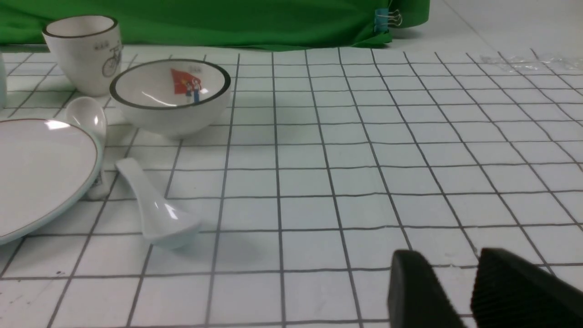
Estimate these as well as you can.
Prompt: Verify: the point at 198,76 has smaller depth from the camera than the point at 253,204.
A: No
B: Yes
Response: A

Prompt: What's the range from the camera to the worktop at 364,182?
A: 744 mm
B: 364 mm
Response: B

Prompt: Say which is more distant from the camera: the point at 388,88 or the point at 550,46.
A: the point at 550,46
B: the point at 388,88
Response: A

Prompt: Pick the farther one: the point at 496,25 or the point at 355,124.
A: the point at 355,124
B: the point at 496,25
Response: B

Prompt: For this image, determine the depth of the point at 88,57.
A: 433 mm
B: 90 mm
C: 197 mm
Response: A

